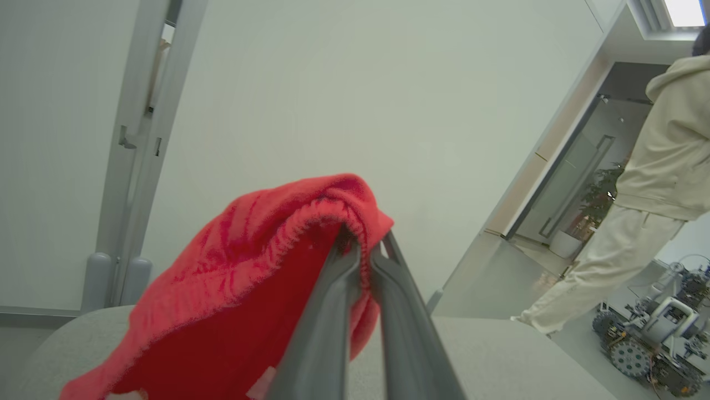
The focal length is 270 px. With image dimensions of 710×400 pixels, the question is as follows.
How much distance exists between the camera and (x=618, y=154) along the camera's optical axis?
3357mm

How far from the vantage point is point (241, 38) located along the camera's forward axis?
0.48 m

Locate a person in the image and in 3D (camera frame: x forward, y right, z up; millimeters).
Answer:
[648,183], at (1050, 1197, 63)

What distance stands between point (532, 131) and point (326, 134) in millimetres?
726

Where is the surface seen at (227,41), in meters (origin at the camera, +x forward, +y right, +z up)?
(0.478, -0.226, 0.280)

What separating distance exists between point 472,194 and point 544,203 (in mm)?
3397

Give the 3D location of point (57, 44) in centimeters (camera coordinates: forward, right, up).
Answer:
(38.9, -45.6, 23.8)

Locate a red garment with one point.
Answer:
[239, 278]

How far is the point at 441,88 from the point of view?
27.25 inches

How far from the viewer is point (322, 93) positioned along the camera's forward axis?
1.904ft

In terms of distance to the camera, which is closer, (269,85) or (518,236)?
(269,85)

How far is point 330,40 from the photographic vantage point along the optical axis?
1.782 ft

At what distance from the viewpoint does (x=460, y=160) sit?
0.82 metres

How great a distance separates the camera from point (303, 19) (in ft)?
1.67

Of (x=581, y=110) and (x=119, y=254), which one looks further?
(x=581, y=110)

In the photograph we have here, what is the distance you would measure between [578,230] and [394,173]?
4.09 m

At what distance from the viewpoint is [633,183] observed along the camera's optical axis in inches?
43.38

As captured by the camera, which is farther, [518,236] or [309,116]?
[518,236]

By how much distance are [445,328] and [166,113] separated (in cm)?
67.8
